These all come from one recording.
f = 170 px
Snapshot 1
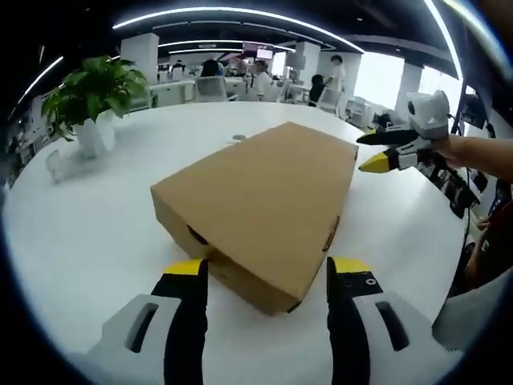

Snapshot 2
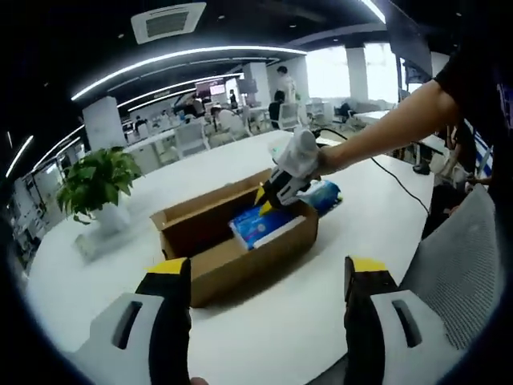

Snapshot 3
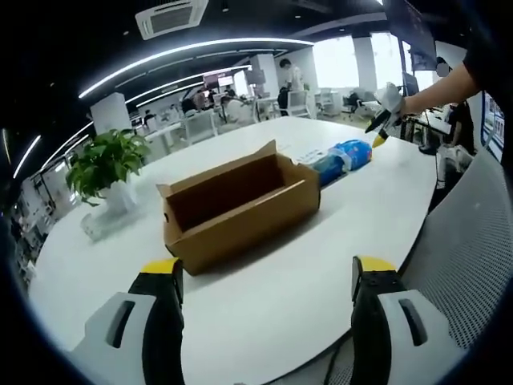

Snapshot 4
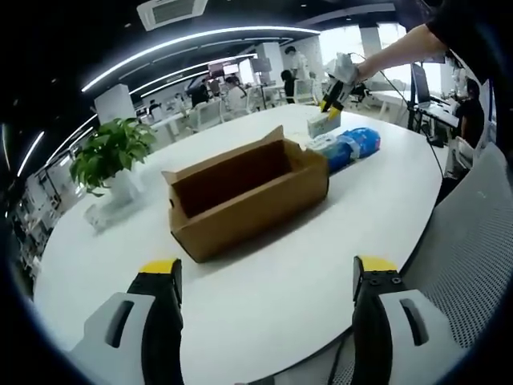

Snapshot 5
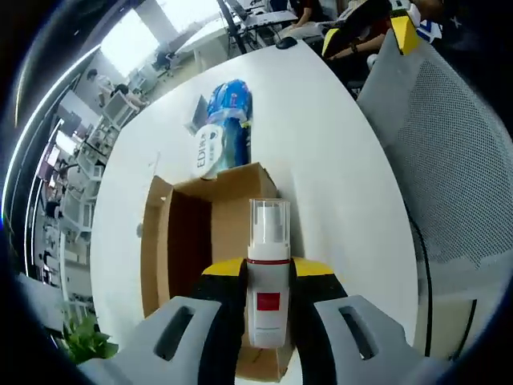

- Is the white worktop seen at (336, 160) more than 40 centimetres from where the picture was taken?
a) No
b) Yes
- a
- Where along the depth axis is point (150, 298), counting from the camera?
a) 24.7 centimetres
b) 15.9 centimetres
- a
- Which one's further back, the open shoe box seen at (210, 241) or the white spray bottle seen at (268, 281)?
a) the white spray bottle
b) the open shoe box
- b
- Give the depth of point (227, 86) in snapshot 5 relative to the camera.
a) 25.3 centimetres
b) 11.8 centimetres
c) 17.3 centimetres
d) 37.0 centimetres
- d
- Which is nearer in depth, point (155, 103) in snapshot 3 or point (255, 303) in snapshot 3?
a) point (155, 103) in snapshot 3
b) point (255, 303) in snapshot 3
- b
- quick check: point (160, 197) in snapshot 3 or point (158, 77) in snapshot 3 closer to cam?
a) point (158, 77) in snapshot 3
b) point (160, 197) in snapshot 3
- b
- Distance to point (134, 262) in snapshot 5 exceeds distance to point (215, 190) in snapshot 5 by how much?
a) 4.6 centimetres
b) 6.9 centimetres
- b
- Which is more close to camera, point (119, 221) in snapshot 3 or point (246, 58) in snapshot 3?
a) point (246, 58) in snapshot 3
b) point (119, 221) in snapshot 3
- b
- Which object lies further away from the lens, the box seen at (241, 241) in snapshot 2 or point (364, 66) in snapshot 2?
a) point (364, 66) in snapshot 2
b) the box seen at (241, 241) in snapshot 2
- a
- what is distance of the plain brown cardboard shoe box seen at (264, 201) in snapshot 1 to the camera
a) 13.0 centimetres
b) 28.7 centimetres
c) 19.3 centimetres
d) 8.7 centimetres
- a
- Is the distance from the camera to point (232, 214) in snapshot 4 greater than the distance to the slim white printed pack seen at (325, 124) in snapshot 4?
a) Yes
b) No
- b
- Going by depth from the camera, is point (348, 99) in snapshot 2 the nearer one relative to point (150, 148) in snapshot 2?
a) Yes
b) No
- b
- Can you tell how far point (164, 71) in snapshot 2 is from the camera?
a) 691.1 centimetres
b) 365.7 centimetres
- b
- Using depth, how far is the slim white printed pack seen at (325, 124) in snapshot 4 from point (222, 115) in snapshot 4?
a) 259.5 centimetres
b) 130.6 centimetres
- a
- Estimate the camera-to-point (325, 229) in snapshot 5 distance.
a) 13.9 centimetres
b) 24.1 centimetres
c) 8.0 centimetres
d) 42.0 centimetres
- b
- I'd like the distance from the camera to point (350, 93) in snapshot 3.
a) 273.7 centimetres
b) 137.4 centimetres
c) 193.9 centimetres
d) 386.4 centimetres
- d
